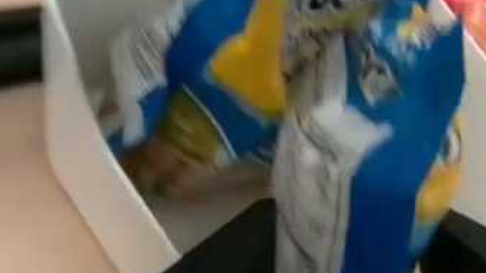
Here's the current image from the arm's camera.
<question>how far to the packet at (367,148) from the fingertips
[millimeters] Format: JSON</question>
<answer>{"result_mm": 30}</answer>
